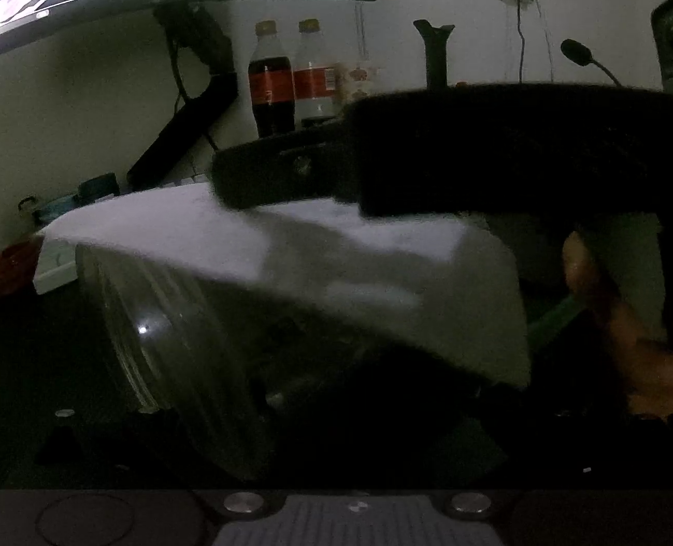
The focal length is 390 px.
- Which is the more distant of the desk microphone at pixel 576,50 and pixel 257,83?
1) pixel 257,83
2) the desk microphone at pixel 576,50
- 1) pixel 257,83
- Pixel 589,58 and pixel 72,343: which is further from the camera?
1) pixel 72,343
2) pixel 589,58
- 2) pixel 589,58
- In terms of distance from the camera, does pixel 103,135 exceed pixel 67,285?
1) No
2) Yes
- 2) Yes
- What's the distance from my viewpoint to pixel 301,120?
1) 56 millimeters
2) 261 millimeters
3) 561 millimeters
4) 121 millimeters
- 3) 561 millimeters
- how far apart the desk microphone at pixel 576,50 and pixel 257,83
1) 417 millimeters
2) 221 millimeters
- 1) 417 millimeters
